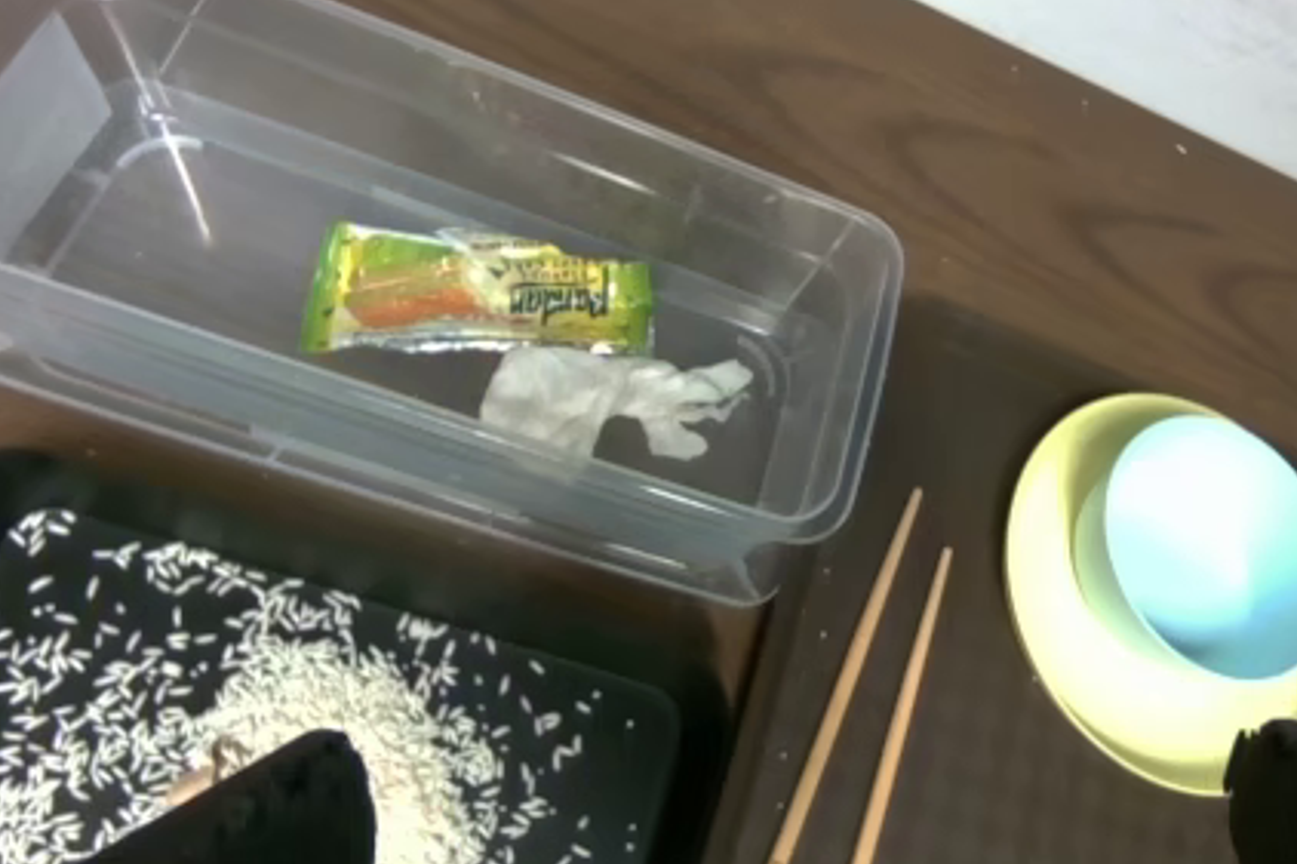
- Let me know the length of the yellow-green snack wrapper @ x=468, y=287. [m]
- 0.131 m
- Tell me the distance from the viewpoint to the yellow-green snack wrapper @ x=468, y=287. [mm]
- 409 mm
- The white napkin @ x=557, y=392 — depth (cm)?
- 38.8 cm
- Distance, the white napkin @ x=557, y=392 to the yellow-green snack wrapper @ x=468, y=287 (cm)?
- 6.3 cm
